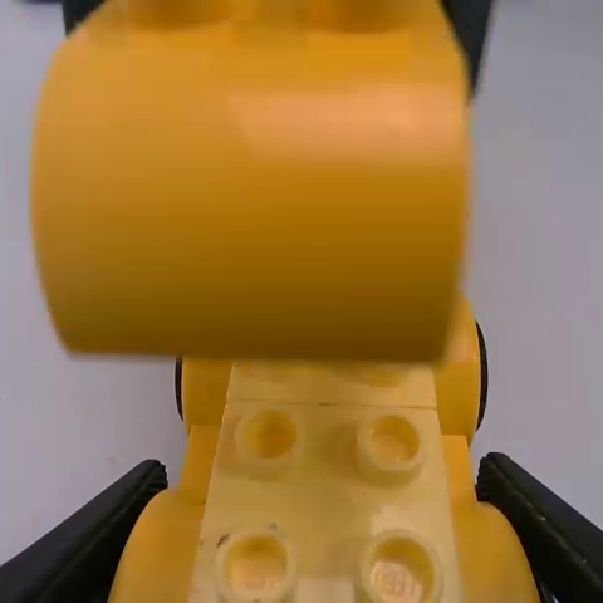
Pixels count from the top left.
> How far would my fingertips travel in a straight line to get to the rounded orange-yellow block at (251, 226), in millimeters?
Approx. 71 millimeters.
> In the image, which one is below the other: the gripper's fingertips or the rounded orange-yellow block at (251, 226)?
The gripper's fingertips.
